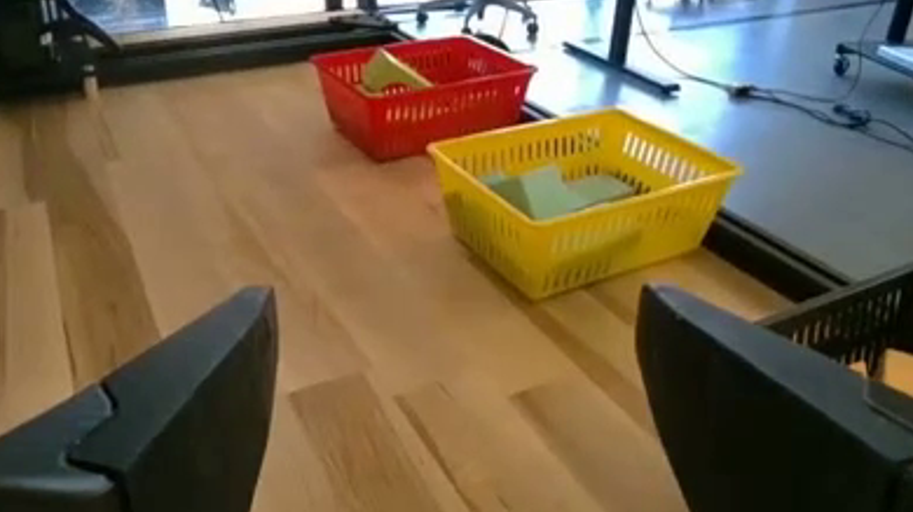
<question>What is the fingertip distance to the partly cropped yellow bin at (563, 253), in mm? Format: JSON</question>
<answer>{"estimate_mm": 302}</answer>
